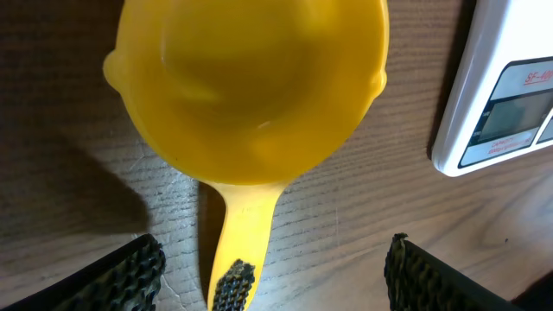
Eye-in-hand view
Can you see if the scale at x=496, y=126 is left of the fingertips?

no

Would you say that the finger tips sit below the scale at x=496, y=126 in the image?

yes

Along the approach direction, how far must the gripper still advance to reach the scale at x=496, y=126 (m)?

0.062

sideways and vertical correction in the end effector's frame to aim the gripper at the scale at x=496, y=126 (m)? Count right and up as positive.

(0.110, 0.024)

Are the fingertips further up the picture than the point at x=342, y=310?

yes

